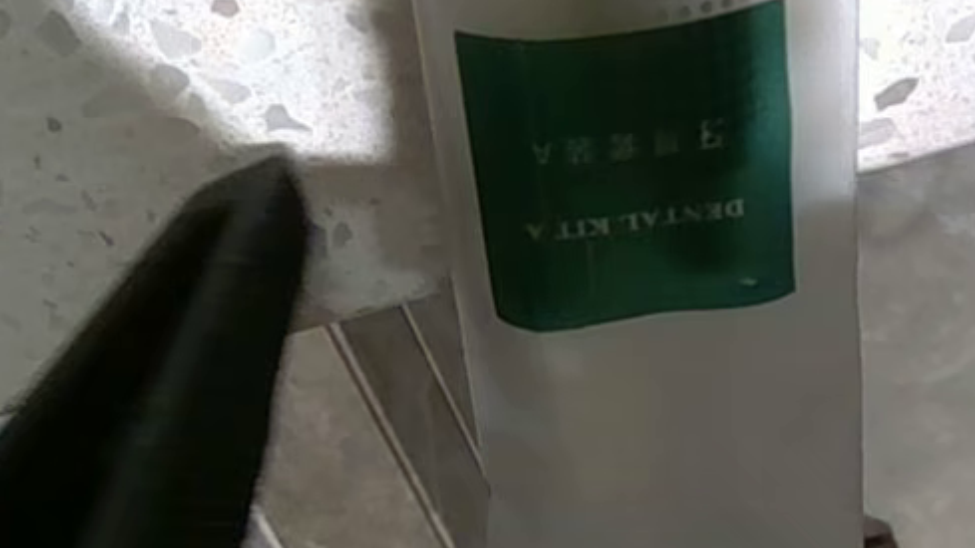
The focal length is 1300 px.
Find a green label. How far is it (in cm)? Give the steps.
Position in the image: (625, 124)
Opposite edges: (477, 186), (790, 151)
Apparent span = √((790 - 477)² + (186 - 151)²) = 315 px
Actual span ≈ 2.7 cm
Depth = focal length · actual span / apparent span = 1300 · 2.7 / 315 = 11.1 cm
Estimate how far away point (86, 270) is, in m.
0.134
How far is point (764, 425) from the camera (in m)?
0.128
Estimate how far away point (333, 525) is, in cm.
49.9
